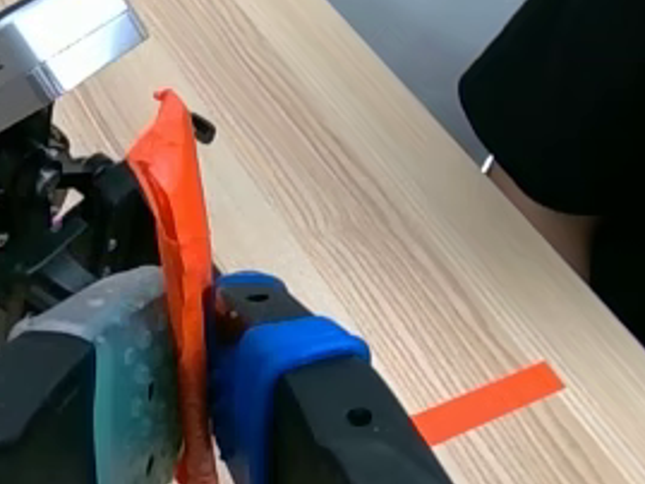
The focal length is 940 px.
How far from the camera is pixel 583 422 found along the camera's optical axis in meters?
0.51

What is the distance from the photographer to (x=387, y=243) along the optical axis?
1.895ft

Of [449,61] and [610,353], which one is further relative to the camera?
[449,61]

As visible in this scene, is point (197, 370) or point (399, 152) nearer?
point (197, 370)

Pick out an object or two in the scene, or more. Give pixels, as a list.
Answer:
- orange tag (173,257)

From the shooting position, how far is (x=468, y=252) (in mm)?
583

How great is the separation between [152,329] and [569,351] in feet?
1.52

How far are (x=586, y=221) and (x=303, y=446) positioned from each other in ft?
2.07

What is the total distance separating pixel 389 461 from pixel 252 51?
625mm

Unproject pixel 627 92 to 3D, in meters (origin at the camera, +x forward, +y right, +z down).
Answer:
(0.586, 0.186, -0.091)

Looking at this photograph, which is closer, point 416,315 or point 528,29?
point 416,315

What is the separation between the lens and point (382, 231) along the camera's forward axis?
584 mm

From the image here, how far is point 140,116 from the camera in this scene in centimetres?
61.8

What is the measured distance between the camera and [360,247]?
57.1cm

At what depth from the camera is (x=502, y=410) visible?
50.7 cm

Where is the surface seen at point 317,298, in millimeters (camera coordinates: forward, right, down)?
(538, -3, 33)

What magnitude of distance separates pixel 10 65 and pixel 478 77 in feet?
1.61

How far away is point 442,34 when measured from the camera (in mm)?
982
